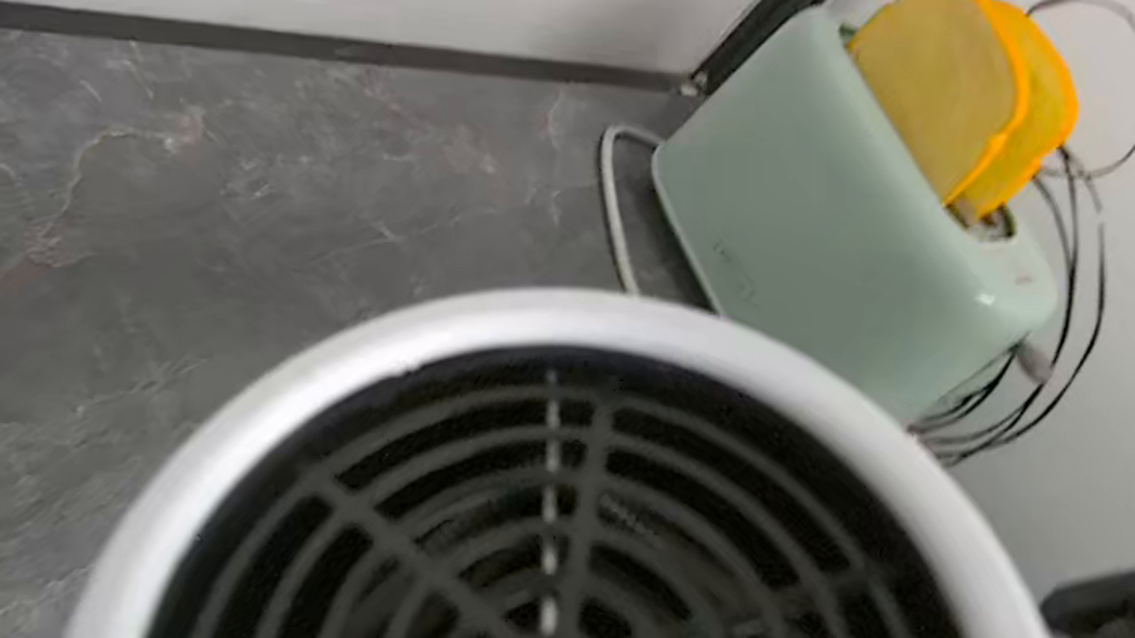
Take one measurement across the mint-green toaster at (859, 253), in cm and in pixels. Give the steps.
Real span ≈ 22.2 cm
Edges: (714, 94), (972, 378)
Span in the image = √((972 - 714)² + (378 - 94)²) = 384 px
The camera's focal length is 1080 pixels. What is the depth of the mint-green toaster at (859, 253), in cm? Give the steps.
Distance from the camera = focal length × real span / span in the image = 1080 × 22.2 / 384 = 62.4 cm
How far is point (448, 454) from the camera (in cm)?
8.4
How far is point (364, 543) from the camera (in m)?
0.08
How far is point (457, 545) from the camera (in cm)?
7.9
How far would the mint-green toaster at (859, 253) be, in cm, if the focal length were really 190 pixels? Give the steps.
Distance from the camera = focal length × real span / span in the image = 190 × 22.2 / 384 = 11.0 cm
